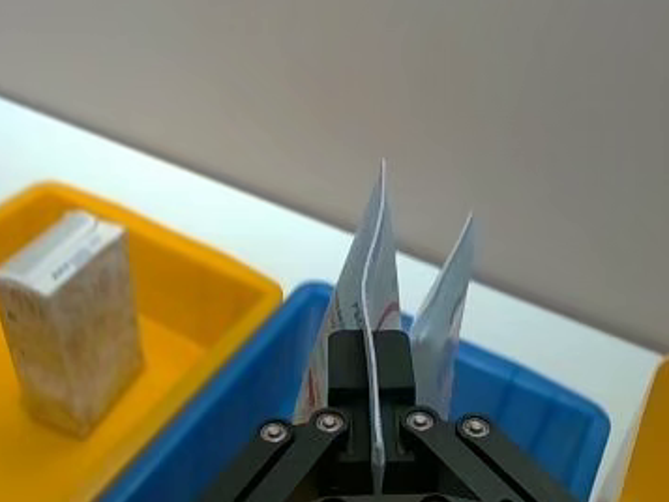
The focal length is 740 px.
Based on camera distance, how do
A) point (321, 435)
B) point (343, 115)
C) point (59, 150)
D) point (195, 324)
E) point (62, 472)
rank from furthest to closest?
point (59, 150) > point (343, 115) > point (195, 324) > point (62, 472) > point (321, 435)

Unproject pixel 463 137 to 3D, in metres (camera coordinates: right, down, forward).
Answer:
(0.087, -0.076, 0.493)

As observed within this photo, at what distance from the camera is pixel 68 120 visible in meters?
0.640

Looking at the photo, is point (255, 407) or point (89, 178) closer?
point (255, 407)

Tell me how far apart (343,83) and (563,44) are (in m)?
0.149

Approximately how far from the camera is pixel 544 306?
540mm

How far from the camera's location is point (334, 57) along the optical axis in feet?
1.641

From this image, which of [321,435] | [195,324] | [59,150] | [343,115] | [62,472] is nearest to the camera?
[321,435]

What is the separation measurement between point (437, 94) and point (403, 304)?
14.5 cm

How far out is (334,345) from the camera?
17.2cm

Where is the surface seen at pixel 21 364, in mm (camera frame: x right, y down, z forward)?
(-152, 55, 358)

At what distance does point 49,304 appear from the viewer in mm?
324

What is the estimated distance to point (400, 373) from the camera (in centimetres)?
16.4

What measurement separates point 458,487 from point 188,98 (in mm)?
484

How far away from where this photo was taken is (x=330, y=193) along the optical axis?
564mm

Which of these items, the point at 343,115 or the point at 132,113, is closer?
the point at 343,115

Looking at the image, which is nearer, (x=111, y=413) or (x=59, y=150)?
(x=111, y=413)

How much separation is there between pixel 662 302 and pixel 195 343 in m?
0.316

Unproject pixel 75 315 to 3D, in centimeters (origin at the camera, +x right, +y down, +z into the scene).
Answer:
(-12.1, 3.0, 34.5)

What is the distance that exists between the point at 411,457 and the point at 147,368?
0.304 m

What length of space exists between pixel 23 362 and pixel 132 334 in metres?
0.060

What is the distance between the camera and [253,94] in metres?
0.545

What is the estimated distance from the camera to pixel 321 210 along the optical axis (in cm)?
57.6
